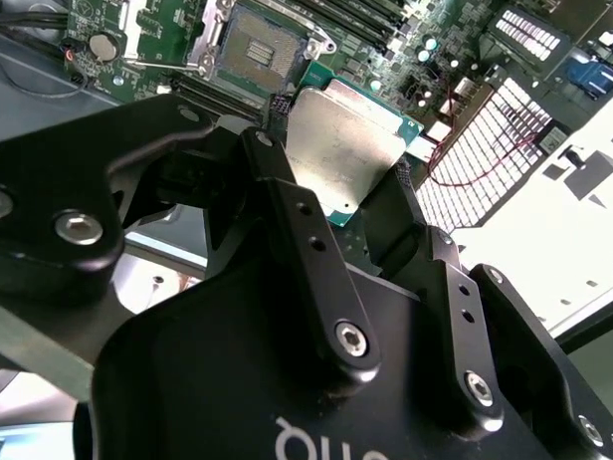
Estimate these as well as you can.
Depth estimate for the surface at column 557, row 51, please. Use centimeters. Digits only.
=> 20.5
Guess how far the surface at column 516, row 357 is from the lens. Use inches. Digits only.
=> 4.1
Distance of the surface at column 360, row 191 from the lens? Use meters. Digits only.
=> 0.162
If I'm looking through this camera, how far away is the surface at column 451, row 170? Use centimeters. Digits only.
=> 29.5
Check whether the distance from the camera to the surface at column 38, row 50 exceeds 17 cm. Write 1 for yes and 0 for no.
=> 1
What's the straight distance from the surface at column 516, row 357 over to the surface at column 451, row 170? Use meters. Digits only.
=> 0.212
